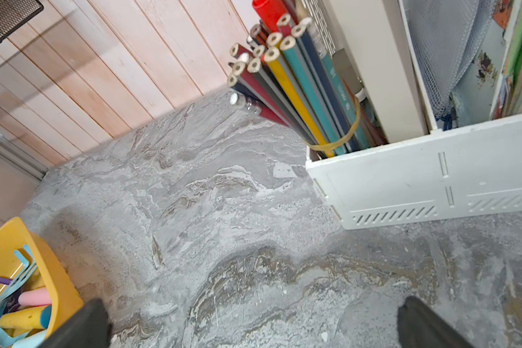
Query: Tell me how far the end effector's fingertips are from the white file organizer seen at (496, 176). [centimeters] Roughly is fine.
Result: 18 cm.
